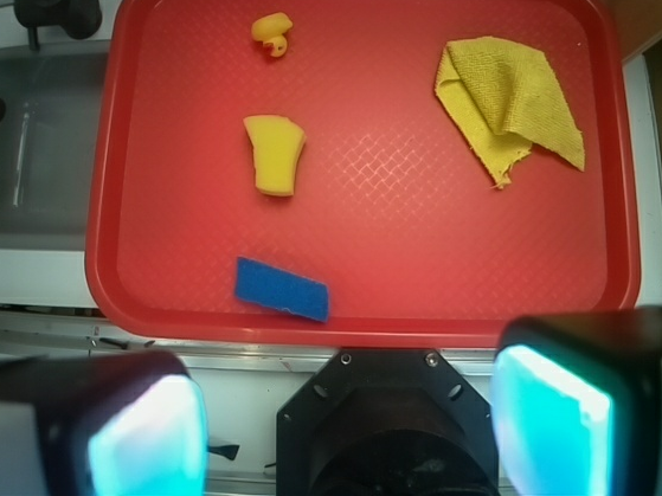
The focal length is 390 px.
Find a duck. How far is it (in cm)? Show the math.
Position in the image: (271, 32)
Edge pixels: (263, 45), (288, 17)
Span in the image = sqrt((288 - 263)^2 + (45 - 17)^2) = 38 px
Real span ≈ 2.9 cm
Depth = focal length * real span / span in the image = 390 * 2.9 / 38 = 29.8 cm
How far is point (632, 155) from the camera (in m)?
0.303
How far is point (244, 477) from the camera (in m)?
0.283
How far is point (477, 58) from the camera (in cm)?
29.7
